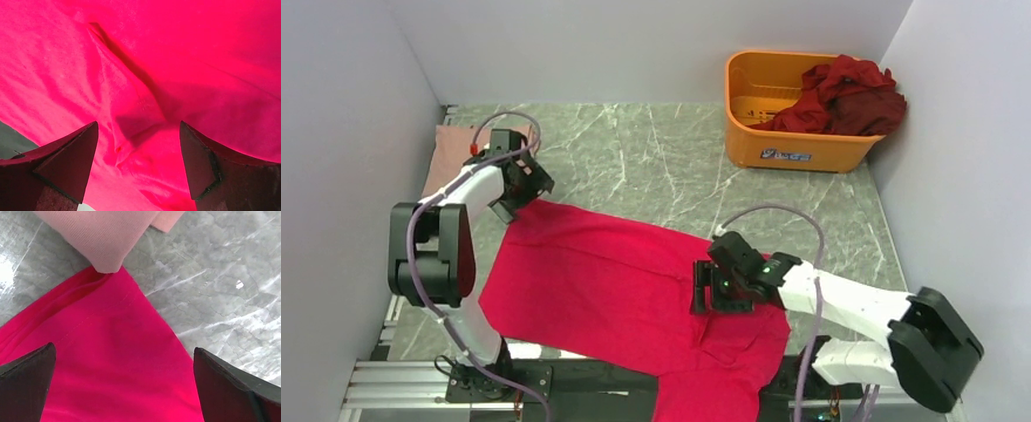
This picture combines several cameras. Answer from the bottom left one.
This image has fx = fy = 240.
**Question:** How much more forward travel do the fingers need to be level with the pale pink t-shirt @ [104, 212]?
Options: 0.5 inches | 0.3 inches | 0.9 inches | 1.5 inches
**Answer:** 0.9 inches

